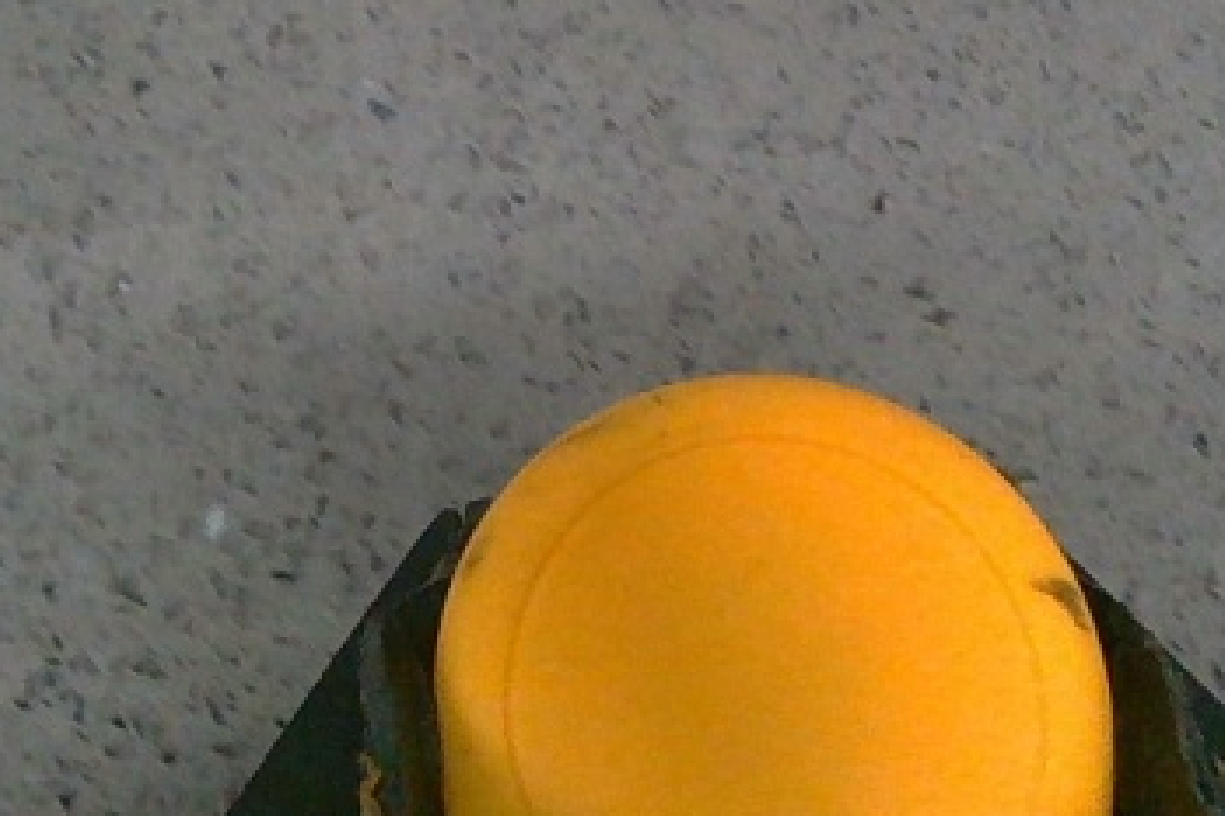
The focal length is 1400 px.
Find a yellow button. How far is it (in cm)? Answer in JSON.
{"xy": [778, 688], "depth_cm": 7.3}
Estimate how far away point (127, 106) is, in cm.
18.6
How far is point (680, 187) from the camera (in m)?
0.193
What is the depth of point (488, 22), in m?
0.201
